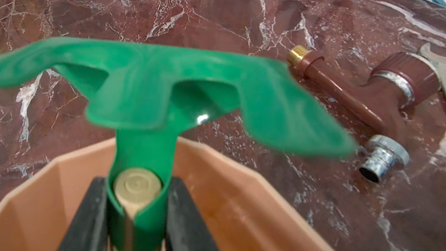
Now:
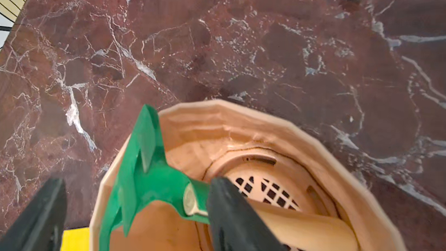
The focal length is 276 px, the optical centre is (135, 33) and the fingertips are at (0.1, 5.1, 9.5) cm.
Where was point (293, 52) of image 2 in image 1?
[285, 190]
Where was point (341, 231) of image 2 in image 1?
out of view
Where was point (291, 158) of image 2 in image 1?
out of view
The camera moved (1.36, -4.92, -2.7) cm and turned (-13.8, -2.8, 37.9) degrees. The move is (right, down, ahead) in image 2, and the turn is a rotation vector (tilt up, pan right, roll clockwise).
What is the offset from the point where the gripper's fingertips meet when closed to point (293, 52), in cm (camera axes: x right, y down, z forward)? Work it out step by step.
In image 1: (285, 190)
Lens distortion: small, but non-square pixels can throw off triangulation
Depth ≈ 23.6 cm
Right of the camera ≈ 13.6 cm
Down from the camera ≈ 1.5 cm
Offset = (right, down, depth) - fingertips = (13.6, 1.5, 23.6) - (0.1, 5.1, 9.5) = (13.5, -3.6, 14.1) cm
Between the fingers? no
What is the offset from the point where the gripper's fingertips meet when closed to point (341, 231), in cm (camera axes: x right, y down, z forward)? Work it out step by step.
In image 1: out of view, so can't triangulate
Depth ≈ 16.0 cm
Right of the camera ≈ 12.0 cm
Down from the camera ≈ 10.7 cm
Offset = (right, down, depth) - fingertips = (12.0, 10.7, 16.0) - (0.1, 5.1, 9.5) = (11.9, 5.6, 6.5) cm
Between the fingers? no
